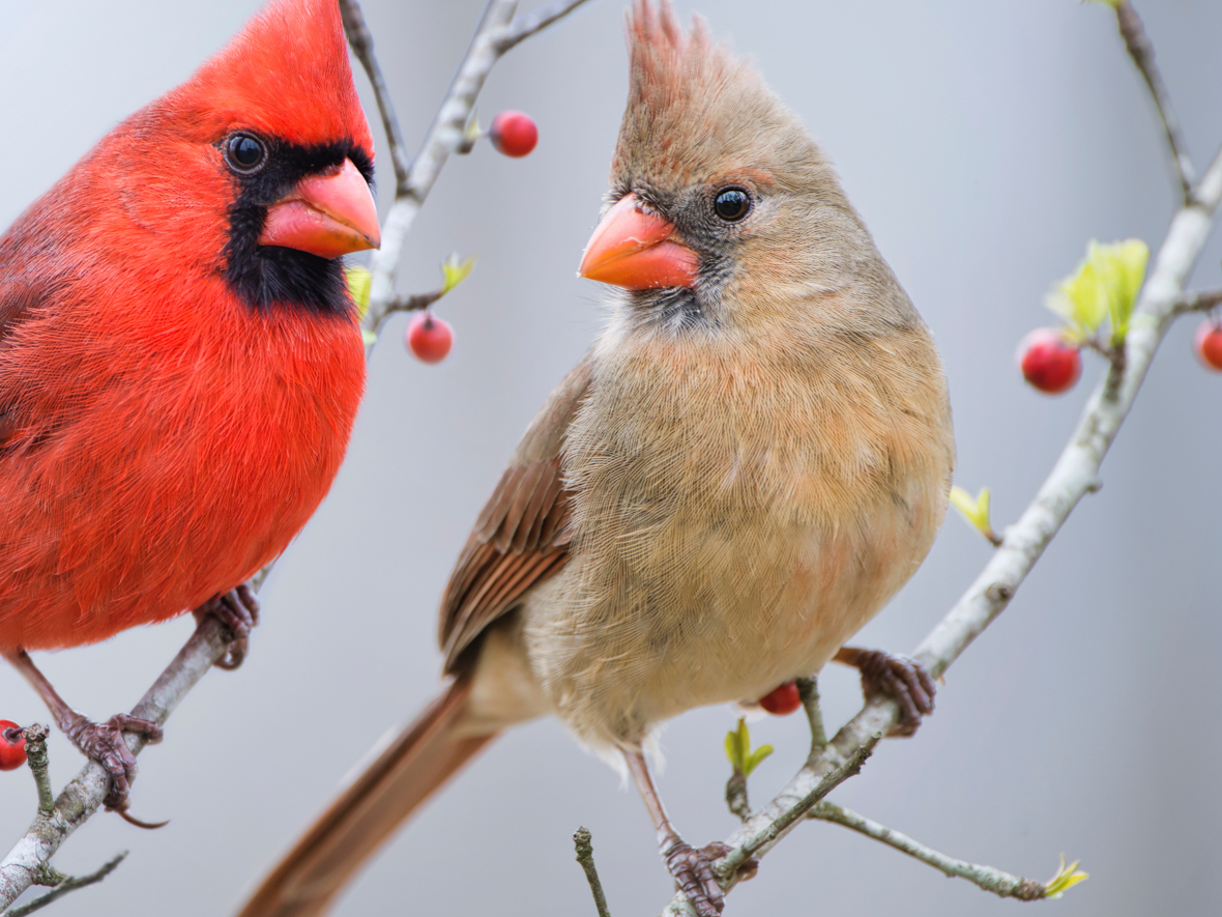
<question>For this image, determine the depth of the gray woody twig at (933, 857). Round it. Tell me briefly.</question>
<answer>Approximately 33 cm.</answer>
<question>Depth estimate for the spot at (69, 360), please. Round it. Tell me briefly.</question>
<answer>Estimated at 35 cm.</answer>
<question>How far does the spot at (185, 359) lie from the point of view of this shot? Round it. Tell me briefly.</question>
<answer>Estimated at 34 cm.</answer>
<question>If I'm looking through this camera, how far away is the spot at (163, 450)? Round it. Answer in a sentence.</question>
<answer>The camera is 34 cm from the spot at (163, 450).</answer>
<question>Estimate the camera's range to the spot at (662, 515). Round it. Answer in a sentence.</question>
<answer>It's about 36 cm away.</answer>
<question>How long would a straight line from the gray woody twig at (933, 857) to the spot at (163, 450) be? Round it. Answer in a sentence.</question>
<answer>My estimate is 15 cm.</answer>
<question>Estimate the true distance between the spot at (662, 515) and the spot at (69, 360). Round it. Tell me briefly.</question>
<answer>About 11 cm, straight-line.</answer>
